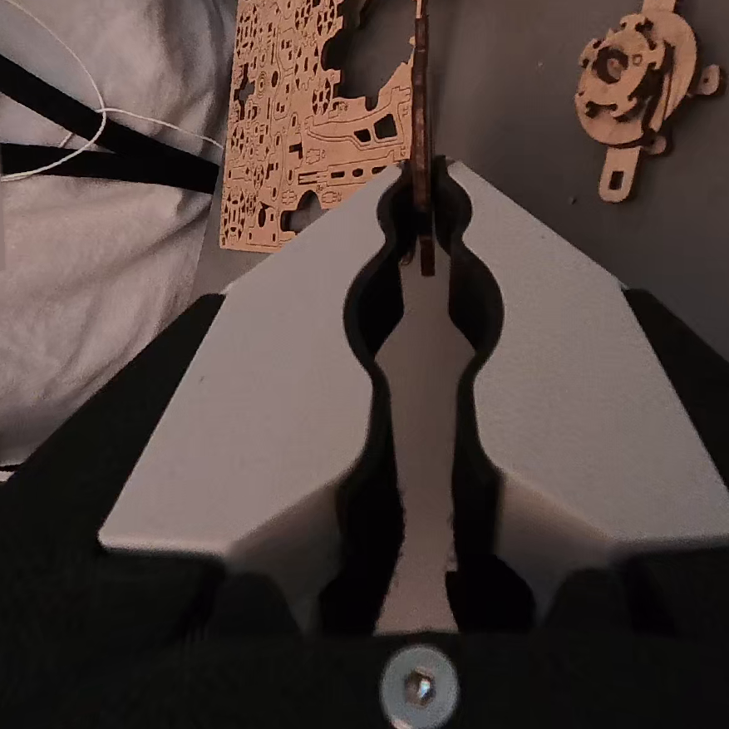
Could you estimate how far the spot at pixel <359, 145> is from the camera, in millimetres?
Approximately 234 millimetres

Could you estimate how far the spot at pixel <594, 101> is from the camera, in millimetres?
Approximately 132 millimetres

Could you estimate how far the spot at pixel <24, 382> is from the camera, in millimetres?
Approximately 368 millimetres

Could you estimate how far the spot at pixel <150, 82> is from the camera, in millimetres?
Approximately 360 millimetres

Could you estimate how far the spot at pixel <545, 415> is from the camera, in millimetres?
Approximately 78 millimetres

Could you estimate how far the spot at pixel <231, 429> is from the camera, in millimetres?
Approximately 81 millimetres

